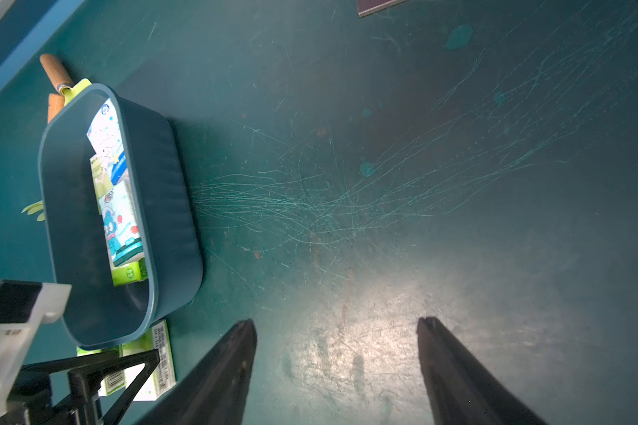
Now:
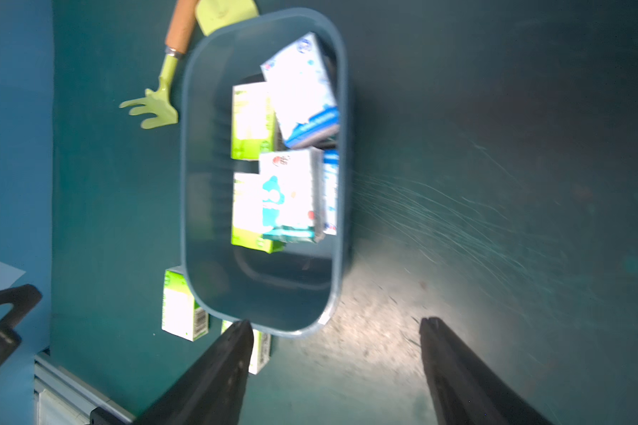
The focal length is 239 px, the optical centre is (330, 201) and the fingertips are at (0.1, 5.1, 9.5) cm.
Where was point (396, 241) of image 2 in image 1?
[231, 228]
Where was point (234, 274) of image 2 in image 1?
[112, 307]
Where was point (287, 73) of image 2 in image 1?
[100, 132]
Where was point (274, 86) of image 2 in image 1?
[96, 146]
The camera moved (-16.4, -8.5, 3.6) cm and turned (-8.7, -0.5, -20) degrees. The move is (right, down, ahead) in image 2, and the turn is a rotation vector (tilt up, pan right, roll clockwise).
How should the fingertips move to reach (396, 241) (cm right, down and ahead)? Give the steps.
In image 1: (231, 228)
Lens distortion: small
Corrected for the turn = (231, 228) rotated by (8.7, 0.5, 20) degrees = (236, 157)
Shift in x = 236 - 396 = -160 px
Pixels from centre = 236 - 330 = -94 px
Depth = (focal length * move right - pixels from centre * move ahead) / shift = (239 * (-16.4) - (-94) * 3.6) / (-160) = (-3919.6 - (-338.4)) / (-160) = -3581.2 / (-160) = 22.4 cm
Right of the camera ≈ 6.1 cm
Down from the camera ≈ 3.5 cm
From the fingertips = (right, down, depth) - fingertips = (6.1, 3.5, 22.4) - (0.1, 5.1, 9.5) = (6.0, -1.6, 12.9) cm
Between the fingers? no
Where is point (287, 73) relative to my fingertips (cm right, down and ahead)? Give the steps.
In image 1: (100, 132)
Lens distortion: small
Corrected for the turn = (100, 132) rotated by (8.7, 0.5, 20) degrees = (131, 10)
Shift in x = 131 - 287 = -156 px
Pixels from centre = 131 - 330 = -199 px
Depth = (focal length * move right - pixels from centre * move ahead) / shift = (239 * (-16.4) - (-199) * 3.6) / (-156) = (-3919.6 - (-716.4)) / (-156) = -3203.2 / (-156) = 20.5 cm
Right of the camera ≈ -3.8 cm
Down from the camera ≈ -10.2 cm
From the fingertips = (right, down, depth) - fingertips = (-3.8, -10.2, 20.5) - (0.1, 5.1, 9.5) = (-3.9, -15.3, 11.0) cm
Between the fingers? no
